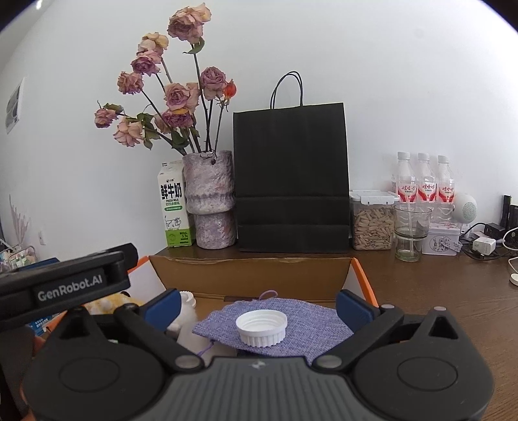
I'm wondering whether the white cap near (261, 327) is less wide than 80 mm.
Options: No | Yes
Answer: Yes
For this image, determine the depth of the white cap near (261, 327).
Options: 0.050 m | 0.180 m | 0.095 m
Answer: 0.180 m
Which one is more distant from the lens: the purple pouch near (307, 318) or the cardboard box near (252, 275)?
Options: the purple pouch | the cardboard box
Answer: the cardboard box
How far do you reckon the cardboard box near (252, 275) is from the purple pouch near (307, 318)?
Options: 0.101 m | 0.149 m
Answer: 0.149 m
